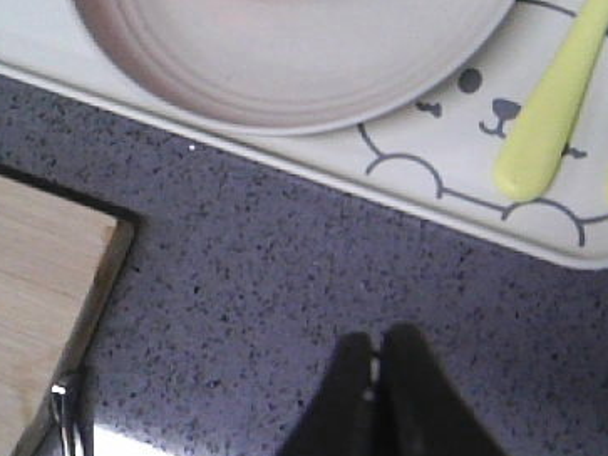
[request] Who's farther from the camera here, the surface at (149,336) or the surface at (365,341)?
[reply] surface at (149,336)
[request] How much distance separates the camera from the surface at (416,191) in inches? Just the number.
[reply] 12.3
[request] Give me the range from the camera to the surface at (563,245). (in inches) Just the number.
[reply] 11.6
[request] distance from camera to the surface at (218,337) in inches? Just the number.
[reply] 12.9
[request] Say whether the surface at (5,205) is located less than 20 inches from the camera that shot this.
[reply] yes
[request] Distance of the surface at (29,235) from the lens in inches? Just the number.
[reply] 13.1
[request] Give an estimate of the distance between the surface at (416,191) and the surface at (365,341). (in inches) Just the number.
[reply] 8.2
